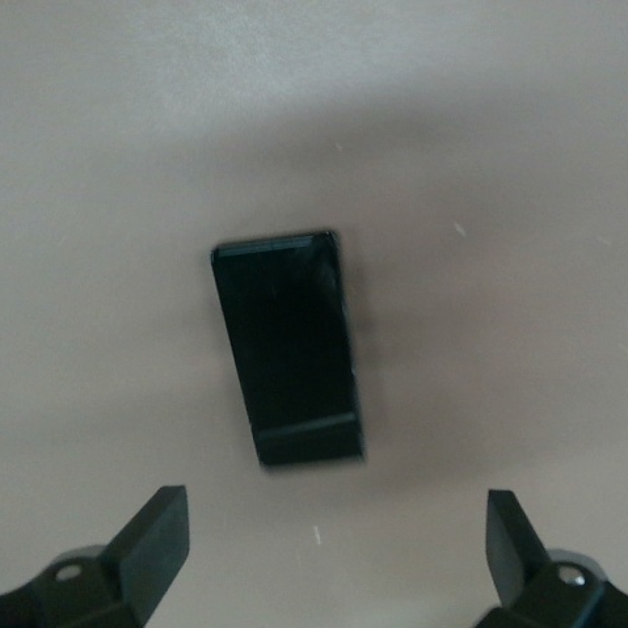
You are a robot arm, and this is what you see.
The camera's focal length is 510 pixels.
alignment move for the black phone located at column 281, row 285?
To aim the arm at the black phone located at column 281, row 285, jog it 4.1 cm to the left and 6.3 cm up.
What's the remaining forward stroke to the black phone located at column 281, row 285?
The forward distance from the fingertips along the gripper's pointing direction to the black phone located at column 281, row 285 is 13.2 cm.
